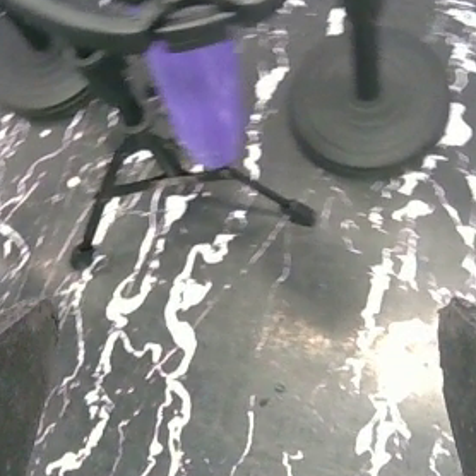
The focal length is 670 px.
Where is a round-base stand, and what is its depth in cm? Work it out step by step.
Location: (350, 136)
Opposite edges: (290, 102), (449, 102)
Size in the image = 449 − 290 = 159 px
Physical size ≈ 10.3 cm
Distance from the camera = focal length × physical size ÷ size in the image = 670 × 10.3 ÷ 159 = 43.4 cm
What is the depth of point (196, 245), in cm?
44.6
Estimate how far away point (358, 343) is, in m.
0.406
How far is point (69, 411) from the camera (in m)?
0.426
